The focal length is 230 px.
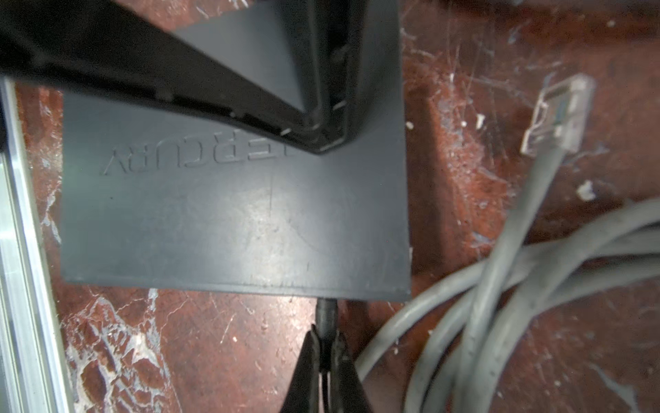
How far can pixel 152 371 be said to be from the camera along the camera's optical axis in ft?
0.44

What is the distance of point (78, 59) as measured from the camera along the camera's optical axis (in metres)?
0.04

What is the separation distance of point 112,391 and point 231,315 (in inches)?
3.96

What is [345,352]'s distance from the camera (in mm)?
78

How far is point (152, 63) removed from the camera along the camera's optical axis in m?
0.04

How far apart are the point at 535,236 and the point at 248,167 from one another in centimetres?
11.1

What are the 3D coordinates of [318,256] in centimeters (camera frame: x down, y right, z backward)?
(1.5, -0.1, -7.9)

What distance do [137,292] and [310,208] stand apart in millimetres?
127

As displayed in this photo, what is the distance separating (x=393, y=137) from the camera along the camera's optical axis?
0.247ft

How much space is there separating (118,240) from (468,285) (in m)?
0.15

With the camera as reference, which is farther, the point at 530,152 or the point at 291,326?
the point at 291,326

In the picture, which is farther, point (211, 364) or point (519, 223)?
point (211, 364)

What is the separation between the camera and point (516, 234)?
0.08 meters

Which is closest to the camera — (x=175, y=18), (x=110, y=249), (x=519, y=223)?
(x=519, y=223)

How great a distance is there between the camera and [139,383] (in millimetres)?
137

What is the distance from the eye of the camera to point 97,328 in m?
0.14

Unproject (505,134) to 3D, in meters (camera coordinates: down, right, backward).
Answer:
(-0.026, 0.070, -0.089)

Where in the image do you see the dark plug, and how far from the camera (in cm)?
(327, 310), 8.5 cm
